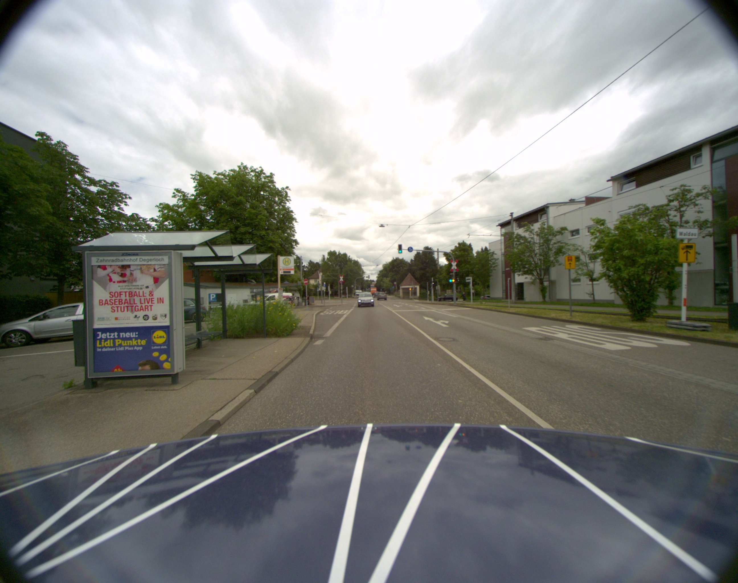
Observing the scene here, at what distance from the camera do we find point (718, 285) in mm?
16754

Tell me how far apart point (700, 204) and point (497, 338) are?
2065 centimetres

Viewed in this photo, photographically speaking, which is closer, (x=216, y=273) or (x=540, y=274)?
(x=216, y=273)

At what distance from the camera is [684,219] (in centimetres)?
1804

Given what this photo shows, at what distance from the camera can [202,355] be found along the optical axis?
6.97 m

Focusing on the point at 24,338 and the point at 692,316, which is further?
the point at 692,316

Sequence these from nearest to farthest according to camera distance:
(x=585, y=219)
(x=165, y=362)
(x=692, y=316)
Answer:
(x=165, y=362) < (x=692, y=316) < (x=585, y=219)

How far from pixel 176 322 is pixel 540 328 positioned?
12223 mm

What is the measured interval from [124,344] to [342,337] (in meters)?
6.91

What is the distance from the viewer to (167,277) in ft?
13.7

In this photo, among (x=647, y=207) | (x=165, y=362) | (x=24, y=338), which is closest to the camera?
(x=165, y=362)

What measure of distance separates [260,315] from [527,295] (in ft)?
109

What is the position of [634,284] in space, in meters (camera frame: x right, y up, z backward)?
(9.62, 0.37, -9.45)

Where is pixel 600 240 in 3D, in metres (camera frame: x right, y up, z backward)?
(8.89, 2.09, -10.00)

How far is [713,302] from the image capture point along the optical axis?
16909mm

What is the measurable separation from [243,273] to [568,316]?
14773mm

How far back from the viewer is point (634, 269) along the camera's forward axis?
937 cm

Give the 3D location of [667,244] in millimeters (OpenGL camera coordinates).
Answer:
(10847, 1798, -9455)

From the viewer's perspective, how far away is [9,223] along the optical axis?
10.9 metres

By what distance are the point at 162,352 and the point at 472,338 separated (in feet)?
27.9

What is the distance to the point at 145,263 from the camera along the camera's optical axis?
410 cm

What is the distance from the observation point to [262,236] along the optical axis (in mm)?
29578
